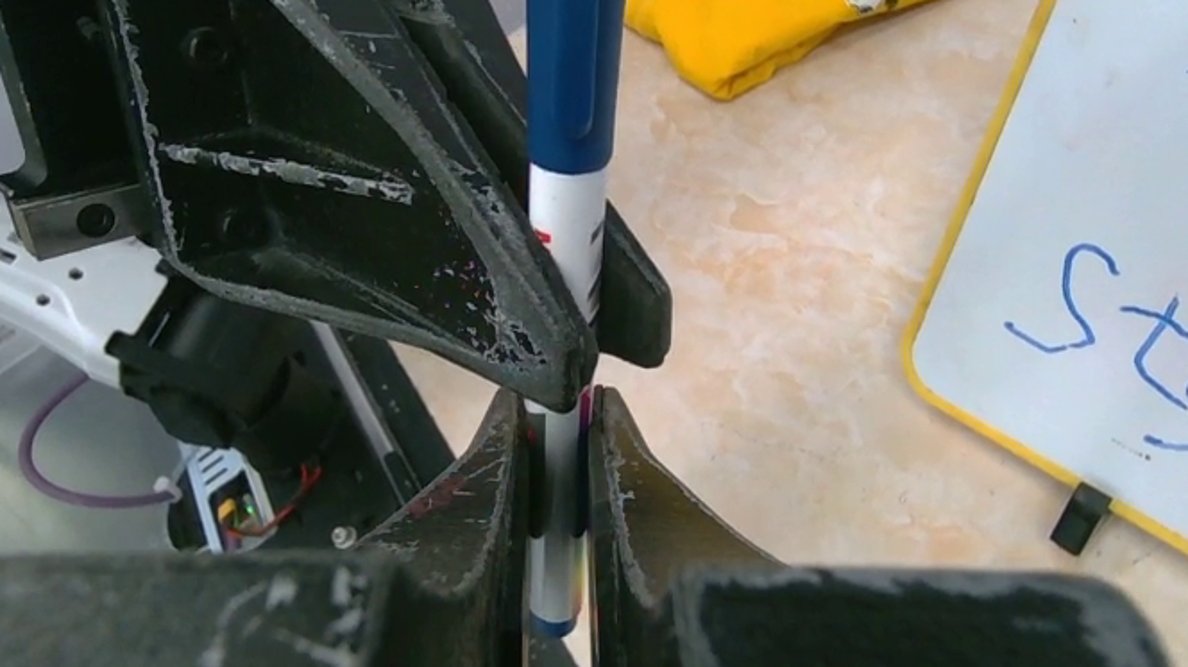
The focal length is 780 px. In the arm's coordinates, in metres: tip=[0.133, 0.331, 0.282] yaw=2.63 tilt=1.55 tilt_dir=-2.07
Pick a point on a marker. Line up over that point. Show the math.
Marker: pixel (580, 13)
Where the gripper would land: (568, 403)
Gap right in the image ≈ 0.025 m
Gap up in the image ≈ -0.002 m
Image right, in the arm's axes = (cos(yaw), sin(yaw)) = (cos(2.63), sin(2.63)) = (-0.872, 0.490)
Image up, in the arm's axes = (-sin(yaw), cos(yaw)) = (-0.490, -0.872)
Move = gap right × image right + gap up × image up = 0.025 × (-0.872, 0.490) + (-0.002) × (-0.490, -0.872) = (-0.021, 0.014) m
Target = tip + move = (0.133, 0.331) + (-0.021, 0.014) = (0.112, 0.345) m
Distance to move = √((-0.021)² + 0.014²) = 0.025 m
Lined up already (within 0.02 m)? 0.025 ≥ 0.02, so no
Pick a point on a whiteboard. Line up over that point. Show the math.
Whiteboard: pixel (1128, 340)
Where the gripper would land: (568, 403)
Gap right in the image ≈ 0.179 m
Gap up in the image ≈ 0.104 m
Image right, in the arm's axes = (cos(yaw), sin(yaw)) = (cos(2.63), sin(2.63)) = (-0.872, 0.490)
Image up, in the arm's axes = (-sin(yaw), cos(yaw)) = (-0.490, -0.872)
Move = gap right × image right + gap up × image up = 0.179 × (-0.872, 0.490) + 0.104 × (-0.490, -0.872) = (-0.207, -0.003) m
Target = tip + move = (0.133, 0.331) + (-0.207, -0.003) = (-0.074, 0.328) m
Distance to move = √((-0.207)² + (-0.003)²) = 0.207 m
Lined up already (within 0.02 m)? 0.207 ≥ 0.02, so no
